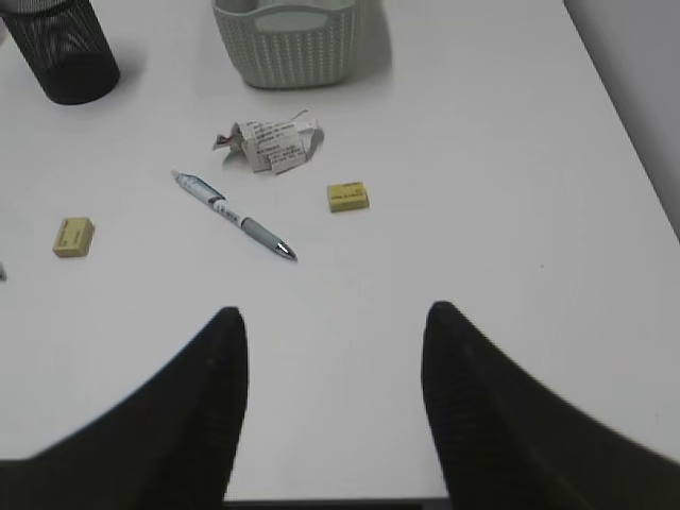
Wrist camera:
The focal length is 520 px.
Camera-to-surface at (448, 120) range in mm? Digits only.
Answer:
504
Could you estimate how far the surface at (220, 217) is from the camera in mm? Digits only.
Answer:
442
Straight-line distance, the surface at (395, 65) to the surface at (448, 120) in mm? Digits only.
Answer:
99
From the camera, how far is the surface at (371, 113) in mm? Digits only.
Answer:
515
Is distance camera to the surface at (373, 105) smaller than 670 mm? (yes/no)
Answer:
Yes
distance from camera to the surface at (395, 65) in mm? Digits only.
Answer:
557
